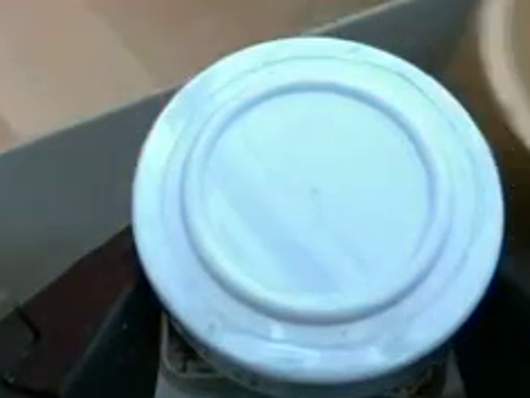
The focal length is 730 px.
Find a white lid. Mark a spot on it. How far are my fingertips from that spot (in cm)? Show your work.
Where the fingertips would meet: at (301, 247), depth: about 10.9 cm
White lid: at (320, 185), depth: about 8.8 cm
Forward = object depth - fingertip depth = 8.8 - 10.9 = -2.1 cm
Right of the fingertips: about 0.0 cm
Down from the fingertips: about -1.1 cm
Straight-line distance = sqrt(forward^2 + right^2 + down^2) = sqrt((-2.1)^2 + 0.0^2 + (-1.1)^2) = 2.4 cm
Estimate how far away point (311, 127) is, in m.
0.092
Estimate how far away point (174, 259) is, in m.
0.086
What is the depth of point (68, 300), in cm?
7.7
